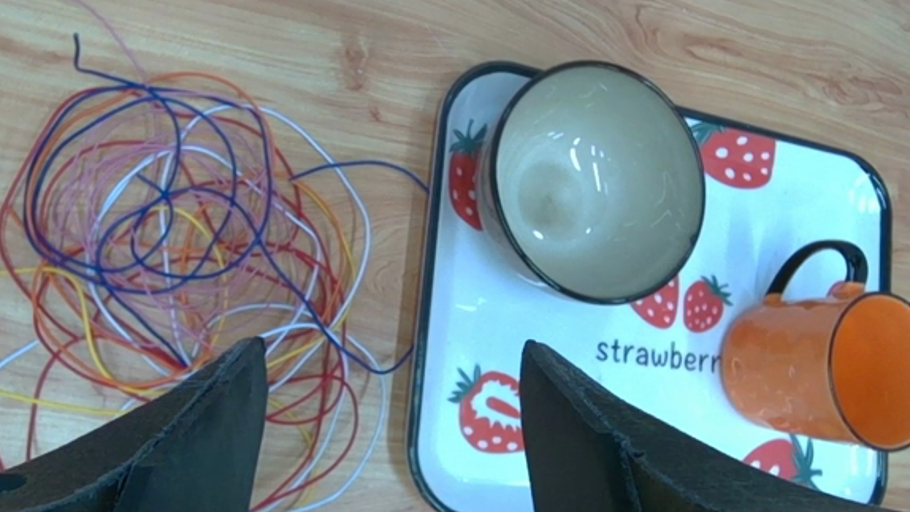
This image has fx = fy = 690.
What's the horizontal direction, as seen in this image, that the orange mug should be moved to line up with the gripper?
Left
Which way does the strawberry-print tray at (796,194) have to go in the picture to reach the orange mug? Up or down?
Down
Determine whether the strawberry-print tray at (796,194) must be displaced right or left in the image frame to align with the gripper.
Left
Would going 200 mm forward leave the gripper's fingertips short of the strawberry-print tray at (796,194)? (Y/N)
Y
